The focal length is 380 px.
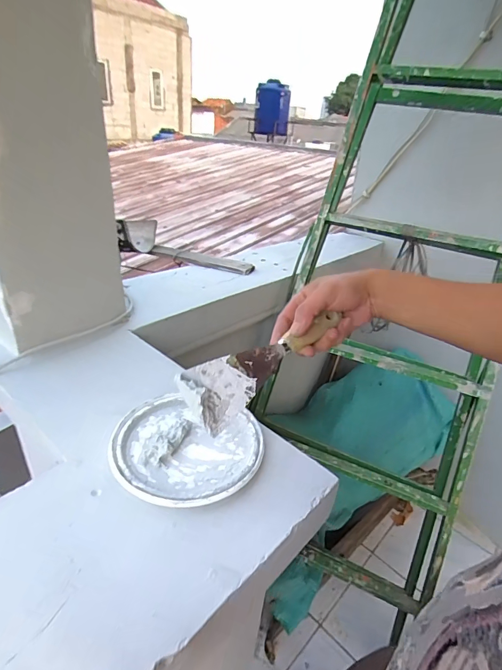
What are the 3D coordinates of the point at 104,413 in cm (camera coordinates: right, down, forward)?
(-20.6, 11.0, 53.1)

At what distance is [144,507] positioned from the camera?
386 mm

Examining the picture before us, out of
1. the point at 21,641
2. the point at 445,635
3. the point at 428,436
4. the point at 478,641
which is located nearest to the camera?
the point at 478,641

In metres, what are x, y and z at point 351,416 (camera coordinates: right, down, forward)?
(0.355, 0.288, 1.330)

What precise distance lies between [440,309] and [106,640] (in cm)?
42.1

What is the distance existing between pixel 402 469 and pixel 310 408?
350 mm

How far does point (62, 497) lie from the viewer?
38.7 cm

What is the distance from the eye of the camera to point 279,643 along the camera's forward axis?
1046mm

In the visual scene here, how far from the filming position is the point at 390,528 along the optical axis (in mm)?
1364

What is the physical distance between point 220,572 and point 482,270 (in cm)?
106.0

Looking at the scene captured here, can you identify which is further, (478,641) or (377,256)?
(377,256)

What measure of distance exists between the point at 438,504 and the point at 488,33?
1.38 metres

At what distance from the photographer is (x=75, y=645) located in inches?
11.06

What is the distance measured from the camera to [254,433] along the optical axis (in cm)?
47.6

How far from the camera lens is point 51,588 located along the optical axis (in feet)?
1.03

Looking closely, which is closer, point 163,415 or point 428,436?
point 163,415

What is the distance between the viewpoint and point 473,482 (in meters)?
0.84

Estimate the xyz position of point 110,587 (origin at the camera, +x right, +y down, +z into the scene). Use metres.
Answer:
(-0.119, 0.212, 0.318)

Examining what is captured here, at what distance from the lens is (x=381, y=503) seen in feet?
4.21

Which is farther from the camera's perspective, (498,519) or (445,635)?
(498,519)

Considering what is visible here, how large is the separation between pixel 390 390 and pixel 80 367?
105.9cm

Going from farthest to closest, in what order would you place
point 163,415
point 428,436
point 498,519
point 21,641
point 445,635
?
point 428,436 > point 498,519 > point 163,415 > point 21,641 > point 445,635

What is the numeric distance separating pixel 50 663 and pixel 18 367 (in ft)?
1.34
